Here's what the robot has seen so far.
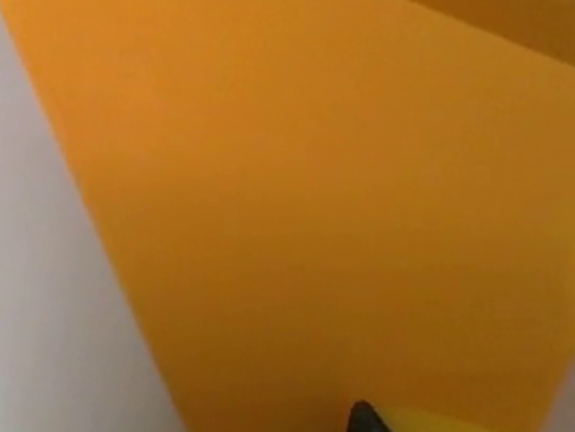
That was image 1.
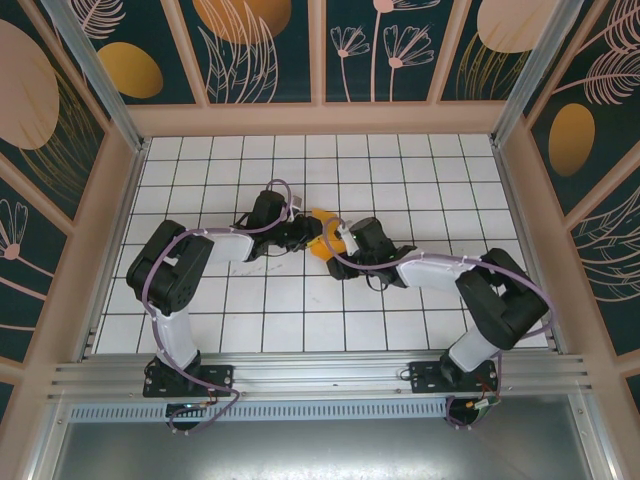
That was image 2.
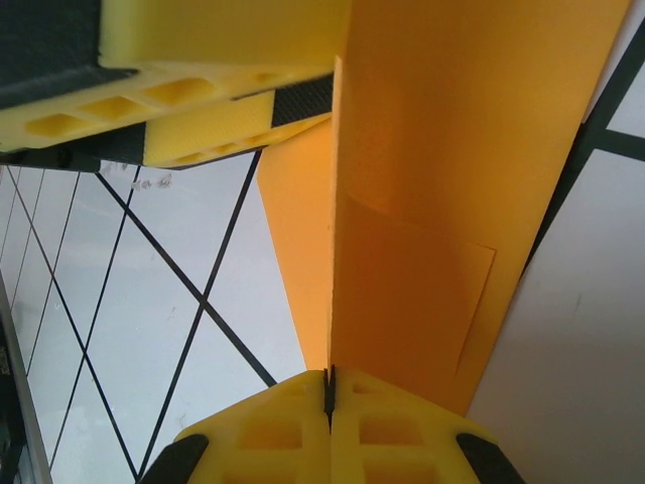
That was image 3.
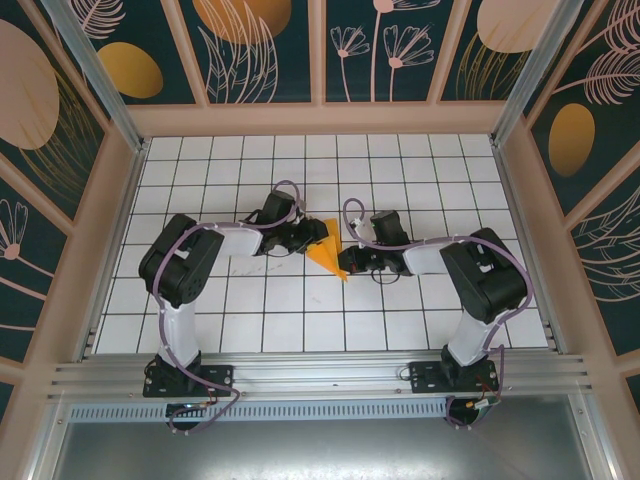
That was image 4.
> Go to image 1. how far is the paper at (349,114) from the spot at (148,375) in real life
~1.9 inches.
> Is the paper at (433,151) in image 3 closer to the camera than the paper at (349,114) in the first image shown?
Yep.
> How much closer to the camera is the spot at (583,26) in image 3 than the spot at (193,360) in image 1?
1.6 inches.
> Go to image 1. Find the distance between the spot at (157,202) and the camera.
~4.7 inches.
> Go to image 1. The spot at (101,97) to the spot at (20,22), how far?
~0.6 inches.
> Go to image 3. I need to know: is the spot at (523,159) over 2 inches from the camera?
Yep.
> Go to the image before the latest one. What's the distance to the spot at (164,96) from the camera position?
~2.7 inches.
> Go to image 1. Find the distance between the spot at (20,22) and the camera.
~4.5 inches.
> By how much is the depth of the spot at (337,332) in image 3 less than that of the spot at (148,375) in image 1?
0.8 inches.
